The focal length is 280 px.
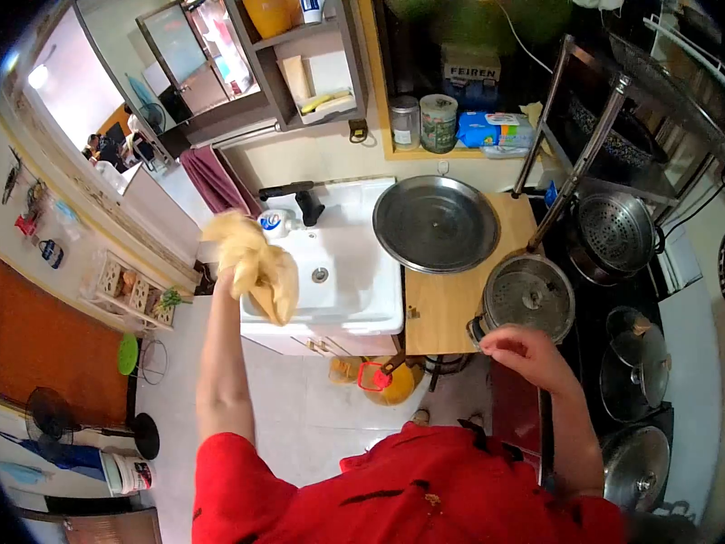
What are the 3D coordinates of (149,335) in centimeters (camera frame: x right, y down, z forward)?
(-161.5, 45.0, 160.6)

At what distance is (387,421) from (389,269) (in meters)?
0.890

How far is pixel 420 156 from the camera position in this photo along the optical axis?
0.765m

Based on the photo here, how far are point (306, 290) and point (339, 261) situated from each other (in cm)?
16.2

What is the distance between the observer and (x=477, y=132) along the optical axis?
2.126 feet

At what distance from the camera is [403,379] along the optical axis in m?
1.168

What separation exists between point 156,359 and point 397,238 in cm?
201.9

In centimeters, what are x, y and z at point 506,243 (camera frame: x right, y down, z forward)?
(44.2, -9.3, 77.5)

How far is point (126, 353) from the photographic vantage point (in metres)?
1.241

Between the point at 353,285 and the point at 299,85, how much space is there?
2.242 ft

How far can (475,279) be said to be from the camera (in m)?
0.741

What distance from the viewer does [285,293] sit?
487 mm

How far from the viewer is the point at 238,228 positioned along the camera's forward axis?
0.468 meters

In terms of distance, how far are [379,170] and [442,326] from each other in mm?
502

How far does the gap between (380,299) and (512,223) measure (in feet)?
1.603

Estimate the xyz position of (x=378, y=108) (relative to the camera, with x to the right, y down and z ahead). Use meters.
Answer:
(0.035, -0.414, 0.617)

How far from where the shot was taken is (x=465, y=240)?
0.685 m

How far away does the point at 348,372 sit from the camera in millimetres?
1124
